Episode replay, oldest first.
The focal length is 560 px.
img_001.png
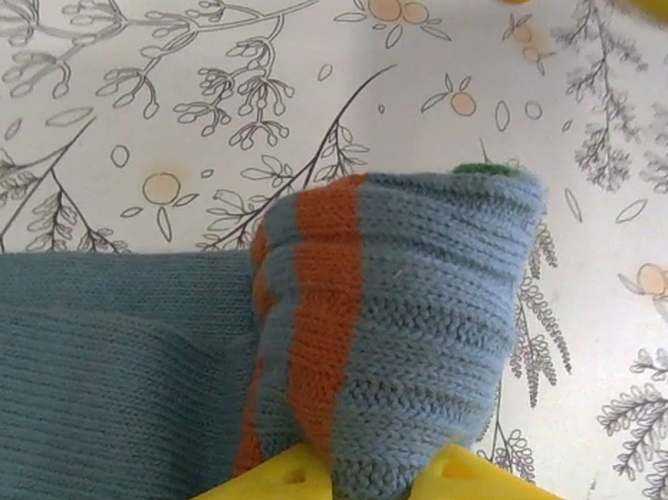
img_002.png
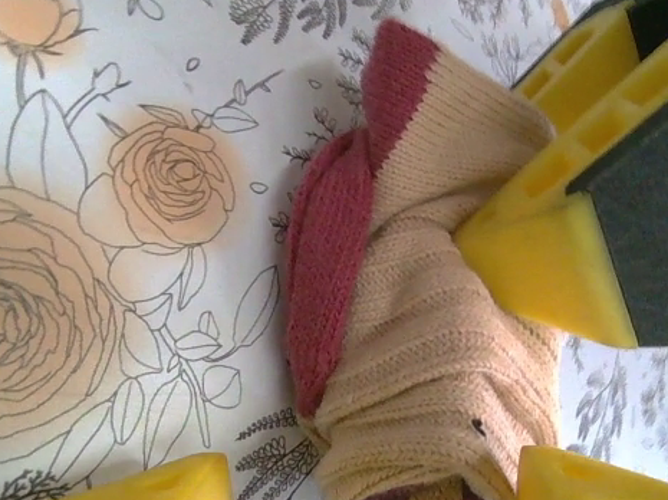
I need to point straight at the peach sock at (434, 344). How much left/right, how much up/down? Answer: 12 mm right and 14 mm up to line up with the peach sock at (434, 344).
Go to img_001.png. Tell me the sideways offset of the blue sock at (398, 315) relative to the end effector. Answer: Around 4 mm right.
